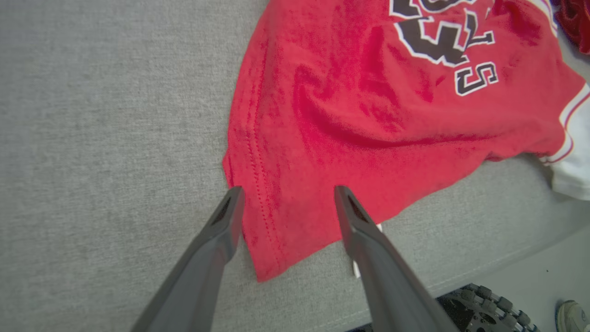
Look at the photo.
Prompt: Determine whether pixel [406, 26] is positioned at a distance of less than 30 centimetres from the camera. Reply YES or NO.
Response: YES

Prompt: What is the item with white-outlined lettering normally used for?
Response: Wearing on the body

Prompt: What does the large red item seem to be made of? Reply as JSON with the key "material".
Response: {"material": "fabric"}

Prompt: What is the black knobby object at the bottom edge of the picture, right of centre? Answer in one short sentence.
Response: It looks like a wheel with a chunky tread.

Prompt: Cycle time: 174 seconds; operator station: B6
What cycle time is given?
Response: 174 seconds

